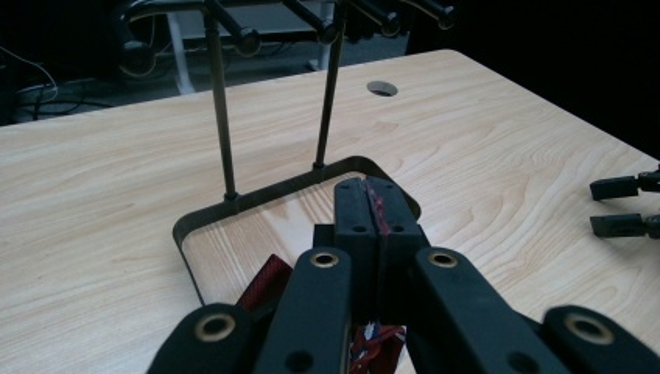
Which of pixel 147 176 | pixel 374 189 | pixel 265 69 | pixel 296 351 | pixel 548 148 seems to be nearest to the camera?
pixel 296 351

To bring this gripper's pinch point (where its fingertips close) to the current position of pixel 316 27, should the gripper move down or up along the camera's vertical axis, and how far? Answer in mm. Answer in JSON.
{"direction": "up", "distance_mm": 90}

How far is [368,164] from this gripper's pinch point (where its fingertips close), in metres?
0.246

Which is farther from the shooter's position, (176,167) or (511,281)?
(176,167)

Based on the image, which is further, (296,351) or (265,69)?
(265,69)

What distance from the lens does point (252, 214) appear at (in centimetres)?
30.8

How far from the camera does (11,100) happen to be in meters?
1.384

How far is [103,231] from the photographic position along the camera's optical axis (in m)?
0.289

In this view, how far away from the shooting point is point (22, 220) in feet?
0.944

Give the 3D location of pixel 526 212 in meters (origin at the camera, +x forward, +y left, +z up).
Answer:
(0.361, -0.211, -0.027)

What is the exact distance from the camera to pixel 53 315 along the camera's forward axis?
0.773ft

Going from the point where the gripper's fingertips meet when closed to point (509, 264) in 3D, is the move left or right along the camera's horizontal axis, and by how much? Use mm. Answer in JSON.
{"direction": "right", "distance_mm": 156}

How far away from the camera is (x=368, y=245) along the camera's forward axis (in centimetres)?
8.0

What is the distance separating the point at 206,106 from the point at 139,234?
0.210 meters

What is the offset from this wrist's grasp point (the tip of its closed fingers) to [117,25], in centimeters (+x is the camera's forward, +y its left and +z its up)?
(2.6, 9.8, 7.5)

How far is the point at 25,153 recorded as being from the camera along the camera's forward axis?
0.344 meters

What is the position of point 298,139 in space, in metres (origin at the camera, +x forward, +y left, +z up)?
(0.411, 0.039, 0.058)

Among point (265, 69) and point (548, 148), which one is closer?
point (548, 148)

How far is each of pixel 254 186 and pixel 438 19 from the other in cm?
22.4

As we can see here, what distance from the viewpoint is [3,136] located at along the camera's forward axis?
0.360m

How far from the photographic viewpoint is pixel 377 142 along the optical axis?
0.423m

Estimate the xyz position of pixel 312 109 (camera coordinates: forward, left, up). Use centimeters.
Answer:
(46.1, 2.5, 10.6)

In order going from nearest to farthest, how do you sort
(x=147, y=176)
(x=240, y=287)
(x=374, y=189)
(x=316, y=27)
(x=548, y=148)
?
(x=374, y=189) < (x=316, y=27) < (x=240, y=287) < (x=147, y=176) < (x=548, y=148)

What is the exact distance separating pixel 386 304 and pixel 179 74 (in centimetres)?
173.1

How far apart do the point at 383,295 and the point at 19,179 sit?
391 millimetres

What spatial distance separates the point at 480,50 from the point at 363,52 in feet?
3.578

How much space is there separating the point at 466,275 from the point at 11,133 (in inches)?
19.06
